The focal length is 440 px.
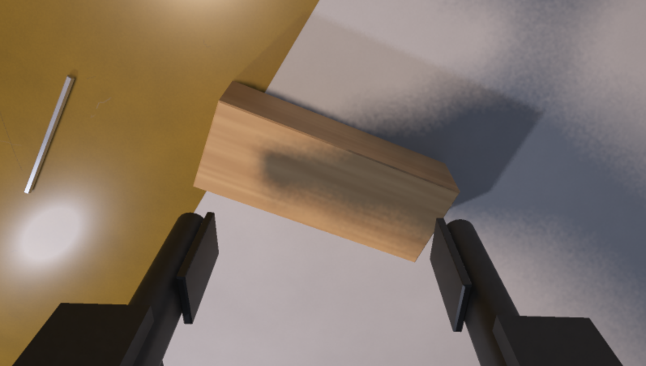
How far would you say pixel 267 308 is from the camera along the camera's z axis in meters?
0.277

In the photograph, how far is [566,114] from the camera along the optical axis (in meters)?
0.214

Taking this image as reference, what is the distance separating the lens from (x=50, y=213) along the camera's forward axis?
24.5 cm

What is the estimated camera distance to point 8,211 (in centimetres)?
24.4

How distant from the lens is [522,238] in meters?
0.249

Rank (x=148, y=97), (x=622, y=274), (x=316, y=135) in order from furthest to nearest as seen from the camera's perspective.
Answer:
(x=622, y=274) > (x=148, y=97) > (x=316, y=135)

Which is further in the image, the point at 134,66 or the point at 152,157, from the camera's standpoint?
the point at 152,157

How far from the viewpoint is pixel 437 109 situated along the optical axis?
0.701 feet

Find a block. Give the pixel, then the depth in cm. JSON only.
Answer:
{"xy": [323, 173], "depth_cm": 19.6}

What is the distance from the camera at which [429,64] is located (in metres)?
0.203

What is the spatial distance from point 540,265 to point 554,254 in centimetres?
1.0

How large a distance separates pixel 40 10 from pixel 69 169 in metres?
0.078

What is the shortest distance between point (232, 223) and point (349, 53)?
0.113 m

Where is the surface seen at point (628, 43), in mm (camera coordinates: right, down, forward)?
(136, -62, 198)

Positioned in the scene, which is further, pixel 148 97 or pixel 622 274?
pixel 622 274

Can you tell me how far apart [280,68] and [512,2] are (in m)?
0.105

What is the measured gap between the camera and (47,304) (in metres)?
0.277

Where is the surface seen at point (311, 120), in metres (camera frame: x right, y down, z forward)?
(-0.005, -0.029, 0.203)
